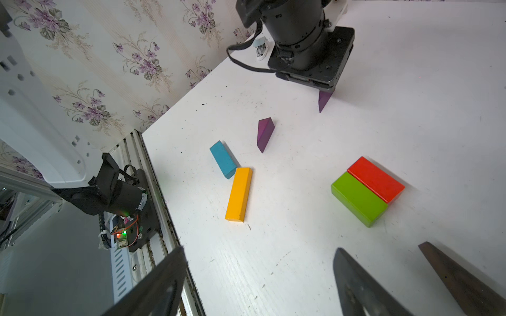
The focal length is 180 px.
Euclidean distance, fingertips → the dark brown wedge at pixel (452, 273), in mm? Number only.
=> 204
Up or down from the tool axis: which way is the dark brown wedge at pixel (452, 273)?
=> down
